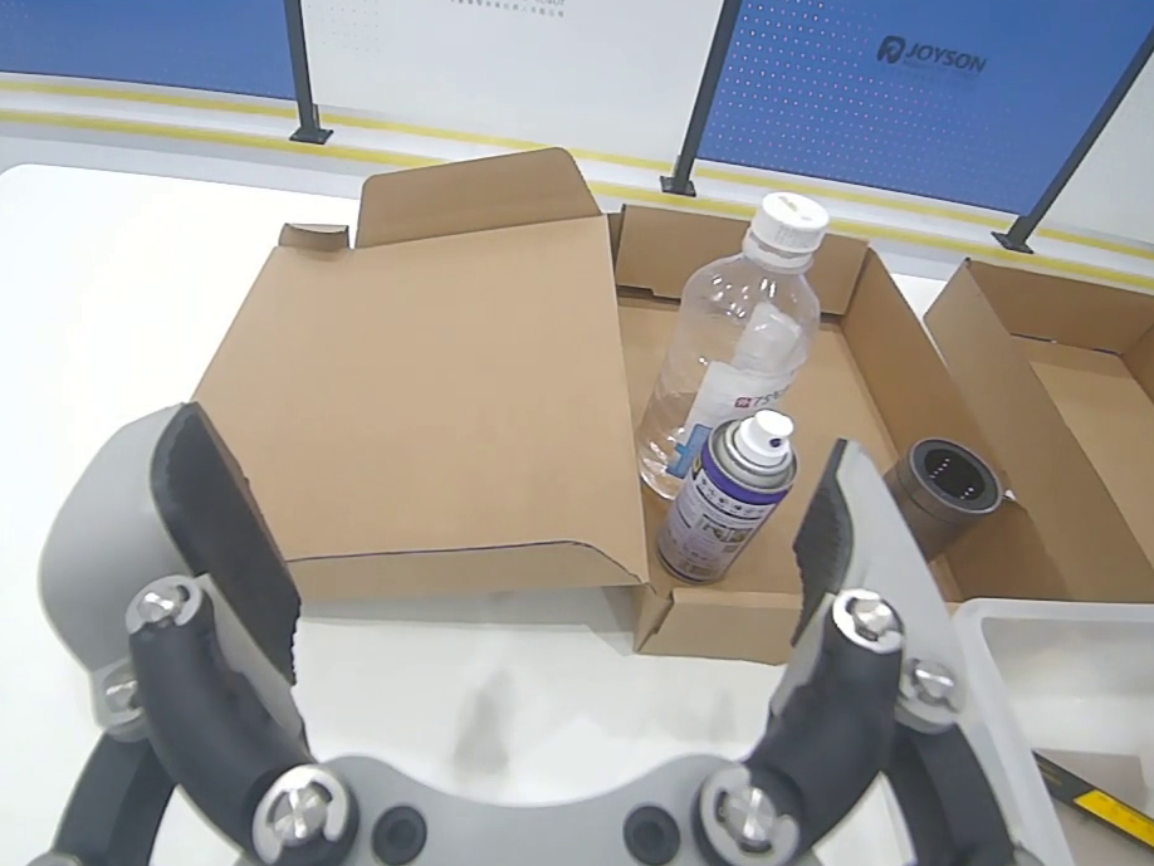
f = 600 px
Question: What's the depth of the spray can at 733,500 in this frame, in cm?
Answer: 27.5 cm

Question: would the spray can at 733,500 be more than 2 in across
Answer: nope

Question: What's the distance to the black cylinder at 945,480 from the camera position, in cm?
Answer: 32.6 cm

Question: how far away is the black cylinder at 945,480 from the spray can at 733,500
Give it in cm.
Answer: 14.6 cm

